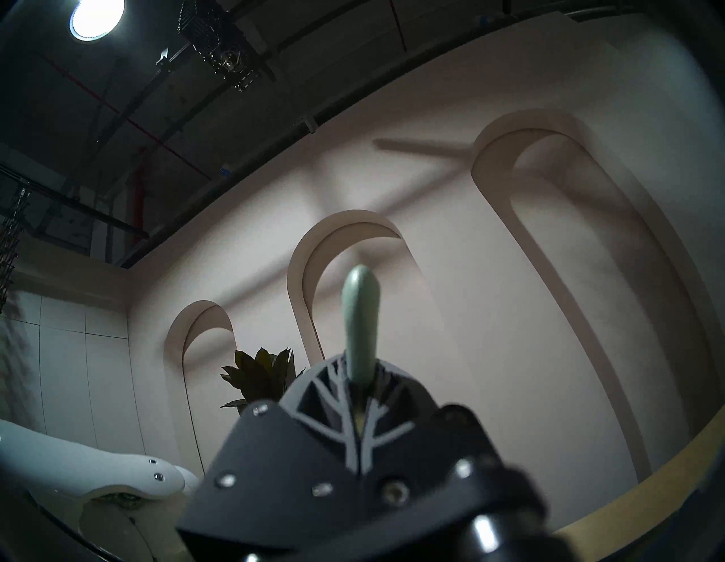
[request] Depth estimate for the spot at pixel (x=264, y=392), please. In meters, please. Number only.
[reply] 1.317
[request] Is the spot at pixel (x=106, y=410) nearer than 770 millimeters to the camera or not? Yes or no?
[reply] No
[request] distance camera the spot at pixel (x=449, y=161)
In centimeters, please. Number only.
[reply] 159.6
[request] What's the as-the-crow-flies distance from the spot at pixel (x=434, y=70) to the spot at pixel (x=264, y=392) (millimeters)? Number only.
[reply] 2391
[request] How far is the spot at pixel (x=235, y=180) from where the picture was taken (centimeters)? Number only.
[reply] 225.3
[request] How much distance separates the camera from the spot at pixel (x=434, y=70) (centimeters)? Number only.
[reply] 183.4
